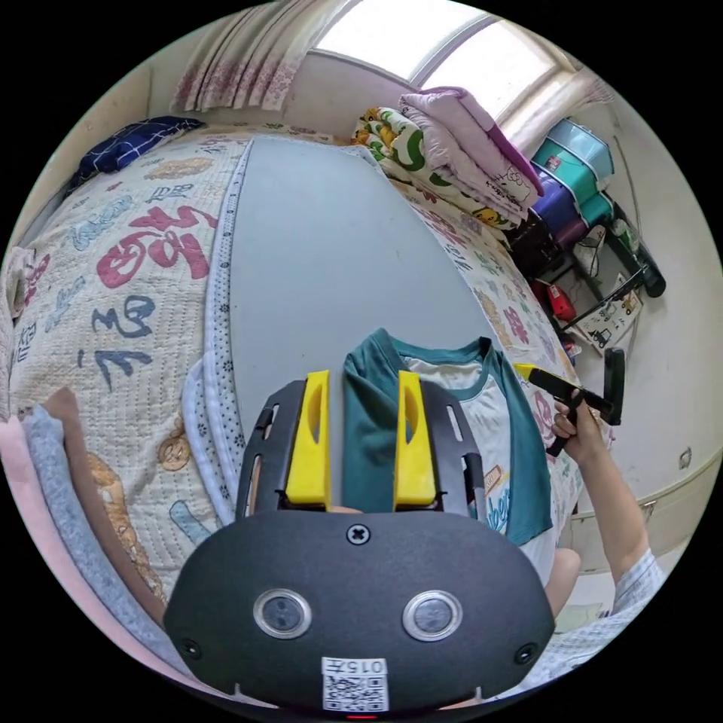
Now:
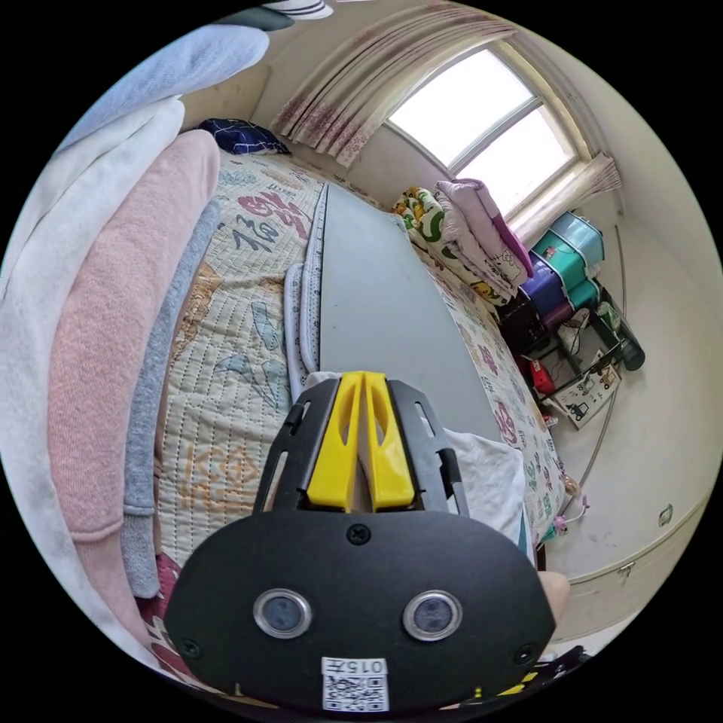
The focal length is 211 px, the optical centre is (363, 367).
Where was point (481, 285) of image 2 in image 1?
[486, 212]
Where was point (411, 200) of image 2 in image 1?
[373, 124]
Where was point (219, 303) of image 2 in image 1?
[145, 529]
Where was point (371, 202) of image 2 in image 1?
[322, 139]
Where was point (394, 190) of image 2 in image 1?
[347, 118]
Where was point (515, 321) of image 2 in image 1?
[526, 243]
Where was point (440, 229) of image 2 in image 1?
[422, 152]
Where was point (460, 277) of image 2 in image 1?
[459, 206]
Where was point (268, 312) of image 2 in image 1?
[198, 513]
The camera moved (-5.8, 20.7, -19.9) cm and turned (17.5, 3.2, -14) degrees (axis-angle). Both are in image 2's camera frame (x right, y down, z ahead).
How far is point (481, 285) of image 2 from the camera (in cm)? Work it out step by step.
Same point in image 1: (486, 212)
Lens distortion: too large to triangulate
Depth by eye ≈ 131.4 cm
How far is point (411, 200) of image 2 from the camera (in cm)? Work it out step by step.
Same point in image 1: (373, 124)
Lens distortion: too large to triangulate
Depth by eye ≈ 121.2 cm
